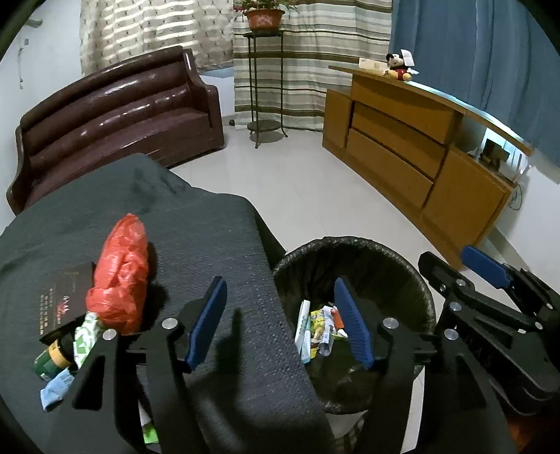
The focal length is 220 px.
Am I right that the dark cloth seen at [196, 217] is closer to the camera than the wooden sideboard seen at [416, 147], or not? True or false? True.
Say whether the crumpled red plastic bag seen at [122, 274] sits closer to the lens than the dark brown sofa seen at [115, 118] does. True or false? True.
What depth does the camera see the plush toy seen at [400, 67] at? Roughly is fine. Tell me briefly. About 84 cm from the camera.
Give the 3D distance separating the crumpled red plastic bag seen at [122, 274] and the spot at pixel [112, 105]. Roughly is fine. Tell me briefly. Approximately 204 cm.
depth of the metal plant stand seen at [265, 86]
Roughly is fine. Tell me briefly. Around 161 cm.
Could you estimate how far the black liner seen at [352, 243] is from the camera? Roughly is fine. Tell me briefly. About 31 cm.
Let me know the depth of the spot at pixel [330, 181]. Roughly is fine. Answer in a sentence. The spot at pixel [330, 181] sits about 131 cm away.
